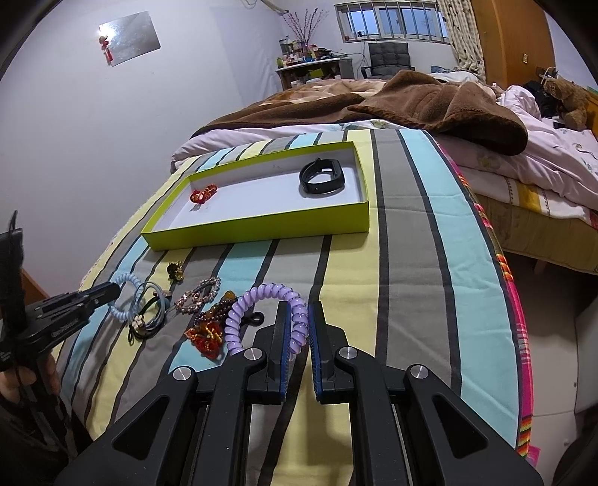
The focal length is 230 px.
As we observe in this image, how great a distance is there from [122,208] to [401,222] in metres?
1.438

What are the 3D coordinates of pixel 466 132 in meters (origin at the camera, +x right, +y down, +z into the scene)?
(0.386, -0.270, 0.365)

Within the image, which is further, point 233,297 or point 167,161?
point 167,161

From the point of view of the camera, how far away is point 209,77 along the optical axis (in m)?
1.312

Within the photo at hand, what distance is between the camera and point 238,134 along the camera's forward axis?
2.163 feet

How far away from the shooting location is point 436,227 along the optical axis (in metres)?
0.187

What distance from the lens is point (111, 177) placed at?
37.24 inches

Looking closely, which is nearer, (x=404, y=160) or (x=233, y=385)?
(x=233, y=385)

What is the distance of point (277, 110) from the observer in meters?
0.725

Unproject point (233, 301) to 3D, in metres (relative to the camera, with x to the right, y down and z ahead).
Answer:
(-0.048, 0.038, 0.164)

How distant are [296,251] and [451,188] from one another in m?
0.191

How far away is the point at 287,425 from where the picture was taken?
0.360 ft

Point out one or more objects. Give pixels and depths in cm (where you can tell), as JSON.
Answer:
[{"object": "purple spiral hair tie", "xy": [258, 303]}, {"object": "green tray", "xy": [261, 228], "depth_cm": 21.9}, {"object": "red ornament", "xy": [202, 194], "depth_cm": 32.2}, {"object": "blue tie", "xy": [122, 299]}, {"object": "black band", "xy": [322, 177]}, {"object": "striped bedspread", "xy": [422, 261], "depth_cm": 16.8}]

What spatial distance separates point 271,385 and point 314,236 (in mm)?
168

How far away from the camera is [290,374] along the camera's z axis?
134 millimetres

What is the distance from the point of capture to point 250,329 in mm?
167

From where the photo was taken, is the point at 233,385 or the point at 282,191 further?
the point at 282,191

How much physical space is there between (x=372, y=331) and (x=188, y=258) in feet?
0.678
